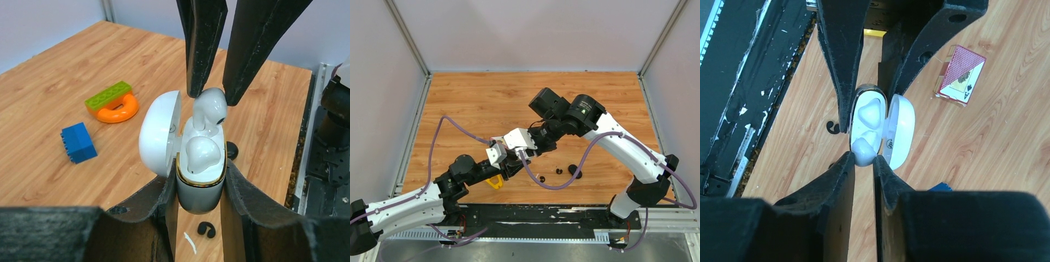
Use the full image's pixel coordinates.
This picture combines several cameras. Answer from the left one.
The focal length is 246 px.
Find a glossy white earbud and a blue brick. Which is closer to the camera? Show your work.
Glossy white earbud: at (212, 109), depth ≈ 11.7 cm
Blue brick: at (78, 143), depth ≈ 41.3 cm
Depths: 11.7 < 41.3
Answer: glossy white earbud
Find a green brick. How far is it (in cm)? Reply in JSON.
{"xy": [107, 96], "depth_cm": 50.2}
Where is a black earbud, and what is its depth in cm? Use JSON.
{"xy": [201, 228], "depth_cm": 34.7}
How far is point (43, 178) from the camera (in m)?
0.40
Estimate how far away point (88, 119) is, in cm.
49.7
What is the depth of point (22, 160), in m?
0.42
